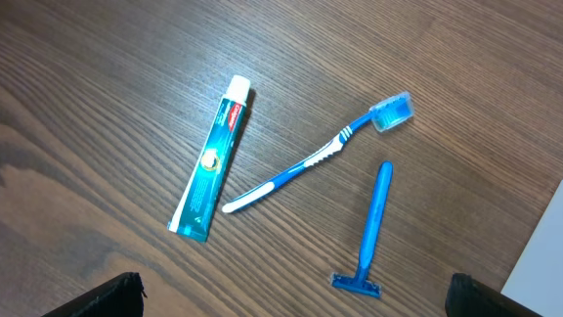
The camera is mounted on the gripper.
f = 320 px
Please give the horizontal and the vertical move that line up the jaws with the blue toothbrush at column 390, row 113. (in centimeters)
Right 8.1 cm / up 0.2 cm
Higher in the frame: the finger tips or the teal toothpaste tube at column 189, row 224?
The teal toothpaste tube at column 189, row 224
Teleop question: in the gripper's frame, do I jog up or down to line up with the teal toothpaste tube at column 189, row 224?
Down
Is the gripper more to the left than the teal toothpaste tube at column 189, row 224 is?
No
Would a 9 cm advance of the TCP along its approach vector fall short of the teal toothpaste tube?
Yes
